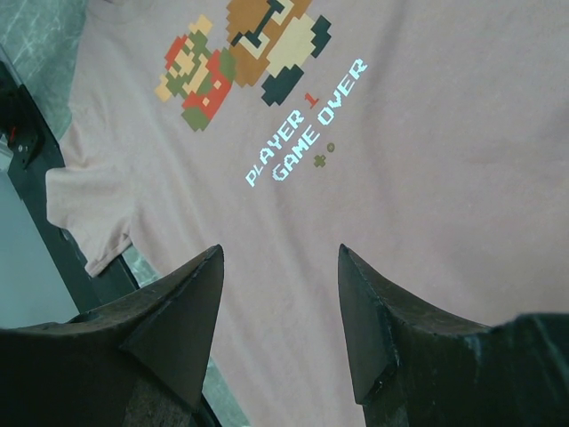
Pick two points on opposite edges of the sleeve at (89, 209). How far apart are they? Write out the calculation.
Real span ≈ 19.2 cm
Endpoints: (89, 124), (89, 274)
Apparent span = 274 - 124 = 150 px
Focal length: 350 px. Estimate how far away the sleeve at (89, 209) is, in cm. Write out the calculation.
Distance from the camera = focal length · real span / apparent span = 350 · 19.2 / 150 = 44.8 cm
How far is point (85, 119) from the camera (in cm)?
44.7
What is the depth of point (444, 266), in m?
0.237
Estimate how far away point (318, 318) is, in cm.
28.8
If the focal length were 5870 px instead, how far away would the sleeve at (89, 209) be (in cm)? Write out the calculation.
Distance from the camera = focal length · real span / apparent span = 5870 · 19.2 / 150 = 751.4 cm
